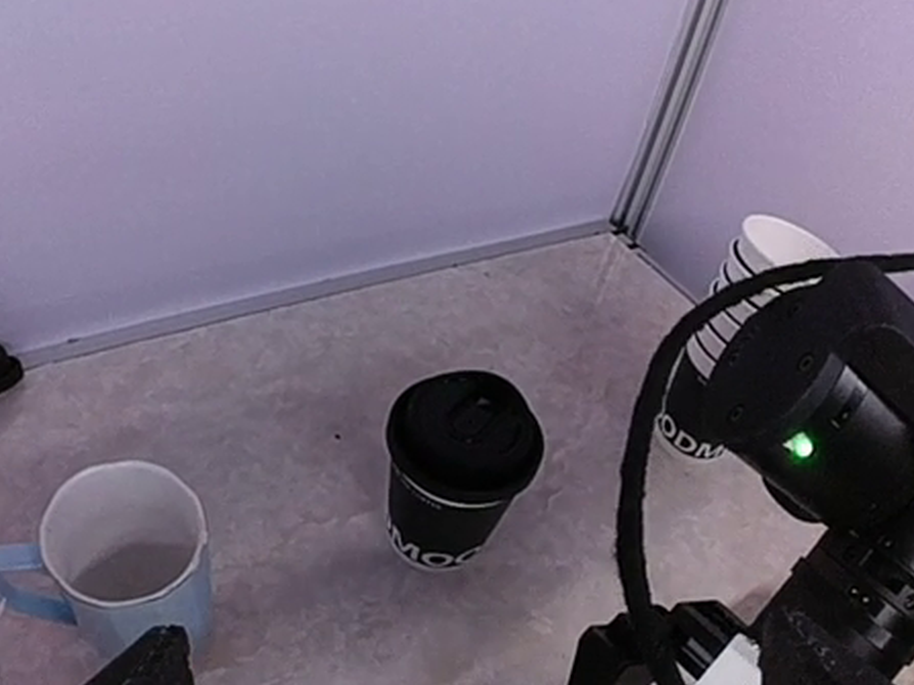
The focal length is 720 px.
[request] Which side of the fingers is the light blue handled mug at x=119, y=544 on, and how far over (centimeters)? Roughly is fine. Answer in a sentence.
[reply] In the left-right direction, the light blue handled mug at x=119, y=544 is displaced from the claw by 19 cm left.
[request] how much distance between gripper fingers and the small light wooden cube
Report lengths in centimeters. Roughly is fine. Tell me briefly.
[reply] I can't see the small light wooden cube here.
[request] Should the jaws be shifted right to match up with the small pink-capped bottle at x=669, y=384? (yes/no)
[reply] I'd need a view that shows the small pink-capped bottle, and this one doesn't.
